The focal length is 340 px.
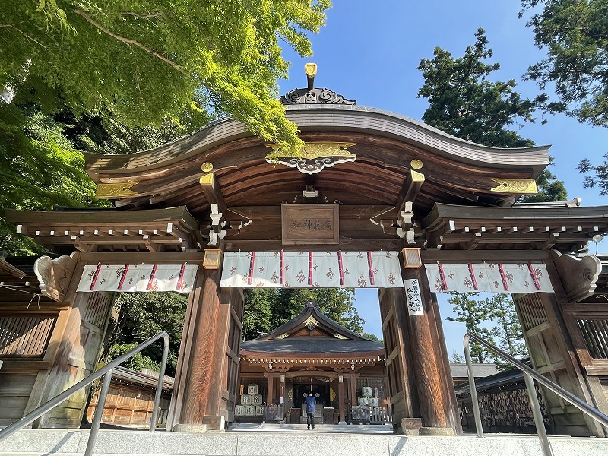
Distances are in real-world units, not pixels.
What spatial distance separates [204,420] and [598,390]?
600 cm

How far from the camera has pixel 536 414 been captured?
3084 mm

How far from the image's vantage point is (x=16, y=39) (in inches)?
150

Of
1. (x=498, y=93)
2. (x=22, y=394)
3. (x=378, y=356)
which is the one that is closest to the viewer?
(x=22, y=394)

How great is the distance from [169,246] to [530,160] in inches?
259

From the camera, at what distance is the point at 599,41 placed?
14.6 m

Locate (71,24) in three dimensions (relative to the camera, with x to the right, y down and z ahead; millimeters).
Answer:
(-2497, -2180, 3650)

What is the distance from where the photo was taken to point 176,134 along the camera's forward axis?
17.5 meters

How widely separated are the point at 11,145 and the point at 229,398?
22.4ft

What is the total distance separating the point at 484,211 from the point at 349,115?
2750 mm

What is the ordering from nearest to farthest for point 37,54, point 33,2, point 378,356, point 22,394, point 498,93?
point 33,2 < point 37,54 < point 22,394 < point 378,356 < point 498,93

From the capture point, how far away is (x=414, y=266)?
5910mm

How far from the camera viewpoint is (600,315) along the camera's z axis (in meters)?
5.78

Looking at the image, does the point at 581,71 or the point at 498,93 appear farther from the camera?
the point at 498,93

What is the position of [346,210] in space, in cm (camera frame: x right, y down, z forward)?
(85, -34, 673)

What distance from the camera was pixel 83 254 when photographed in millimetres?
6414

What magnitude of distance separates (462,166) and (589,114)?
13.5 meters

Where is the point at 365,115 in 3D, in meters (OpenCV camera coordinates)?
(1.02, -1.87, 5.69)

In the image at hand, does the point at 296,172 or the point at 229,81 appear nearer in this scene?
the point at 229,81

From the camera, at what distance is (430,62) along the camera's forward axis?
20.6 m

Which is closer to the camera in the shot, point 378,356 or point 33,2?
point 33,2

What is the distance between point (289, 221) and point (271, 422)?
12645mm

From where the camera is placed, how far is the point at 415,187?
18.9ft
